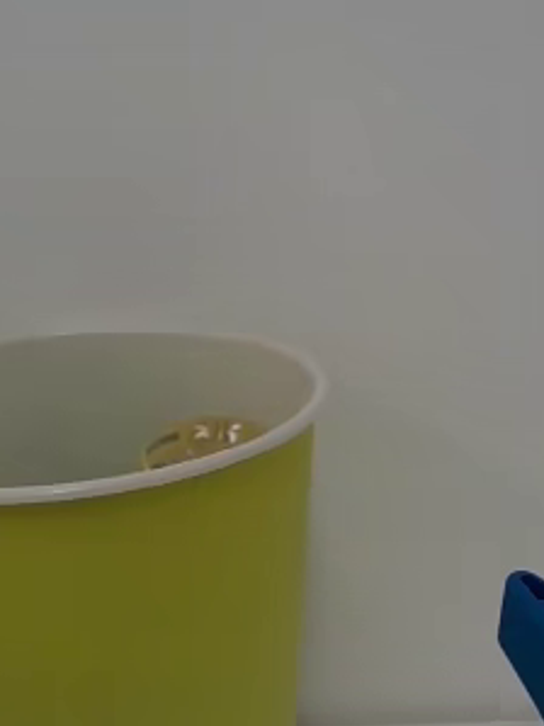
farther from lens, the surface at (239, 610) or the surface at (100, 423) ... the surface at (100, 423)
